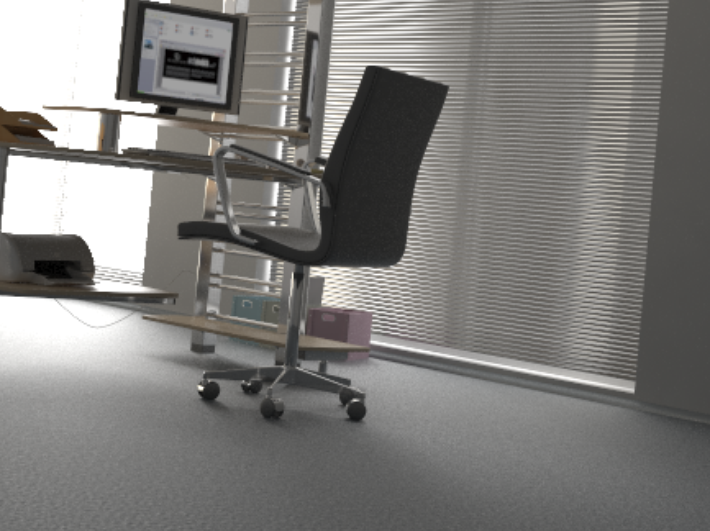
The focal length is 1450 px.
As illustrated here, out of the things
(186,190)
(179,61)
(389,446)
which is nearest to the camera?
(389,446)

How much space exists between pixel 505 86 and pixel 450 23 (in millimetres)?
408

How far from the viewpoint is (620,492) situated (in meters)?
3.71

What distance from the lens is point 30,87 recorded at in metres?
8.10

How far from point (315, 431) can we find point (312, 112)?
5.40 feet

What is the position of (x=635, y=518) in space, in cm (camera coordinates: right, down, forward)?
(63, 56, 340)

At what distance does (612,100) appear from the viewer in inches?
222

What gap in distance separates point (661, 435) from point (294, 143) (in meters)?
1.67

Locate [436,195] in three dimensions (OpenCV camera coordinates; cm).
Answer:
(34, -30, 617)

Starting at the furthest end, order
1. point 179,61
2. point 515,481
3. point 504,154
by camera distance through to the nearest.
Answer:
point 504,154
point 179,61
point 515,481

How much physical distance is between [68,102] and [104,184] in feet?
1.66

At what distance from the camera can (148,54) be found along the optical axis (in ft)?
17.0

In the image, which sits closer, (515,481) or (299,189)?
(515,481)

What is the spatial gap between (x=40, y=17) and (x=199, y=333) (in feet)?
10.7

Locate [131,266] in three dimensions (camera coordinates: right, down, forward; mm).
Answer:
(-1153, 5, 7482)

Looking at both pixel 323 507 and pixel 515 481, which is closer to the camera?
pixel 323 507

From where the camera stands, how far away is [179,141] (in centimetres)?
716

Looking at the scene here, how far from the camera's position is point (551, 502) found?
11.4ft

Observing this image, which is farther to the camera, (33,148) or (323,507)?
(33,148)

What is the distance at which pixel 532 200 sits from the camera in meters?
5.87

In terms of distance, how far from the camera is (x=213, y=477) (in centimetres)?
331

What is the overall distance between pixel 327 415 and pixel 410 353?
174 centimetres

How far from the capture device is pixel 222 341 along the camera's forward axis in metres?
6.25
